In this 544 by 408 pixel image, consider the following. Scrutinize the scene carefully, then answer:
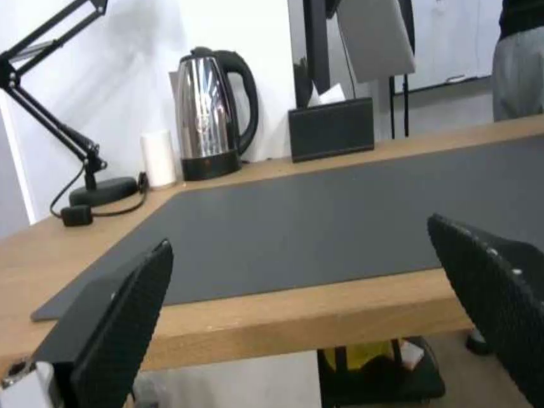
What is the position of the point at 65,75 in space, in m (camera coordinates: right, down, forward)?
(-0.574, -0.268, 0.855)

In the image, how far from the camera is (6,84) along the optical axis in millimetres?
628

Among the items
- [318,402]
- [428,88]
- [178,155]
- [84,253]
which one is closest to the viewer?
[84,253]

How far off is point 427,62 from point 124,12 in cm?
247.6

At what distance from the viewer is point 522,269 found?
7.8cm

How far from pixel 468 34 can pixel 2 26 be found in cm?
291.6

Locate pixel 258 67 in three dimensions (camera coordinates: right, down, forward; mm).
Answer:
(-35, -272, 831)

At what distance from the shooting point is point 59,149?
902mm

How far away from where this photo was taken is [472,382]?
3.784ft

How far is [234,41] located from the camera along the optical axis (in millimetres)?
821

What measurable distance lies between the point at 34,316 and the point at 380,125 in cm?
283.8

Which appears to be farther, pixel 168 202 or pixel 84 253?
pixel 168 202

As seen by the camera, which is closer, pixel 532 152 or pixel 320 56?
pixel 532 152

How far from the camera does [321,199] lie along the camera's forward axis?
438 mm

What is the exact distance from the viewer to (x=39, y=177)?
92.4 cm

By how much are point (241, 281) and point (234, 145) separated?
0.533 meters

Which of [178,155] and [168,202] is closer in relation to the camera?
[168,202]

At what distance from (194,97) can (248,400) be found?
74.6 centimetres

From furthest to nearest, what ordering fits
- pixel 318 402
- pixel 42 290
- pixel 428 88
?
1. pixel 428 88
2. pixel 318 402
3. pixel 42 290

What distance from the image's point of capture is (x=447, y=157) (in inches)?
21.42

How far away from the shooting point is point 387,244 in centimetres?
27.9

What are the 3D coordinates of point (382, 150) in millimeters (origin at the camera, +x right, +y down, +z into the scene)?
(253, -90, 710)

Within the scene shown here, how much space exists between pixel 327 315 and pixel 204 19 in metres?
0.767
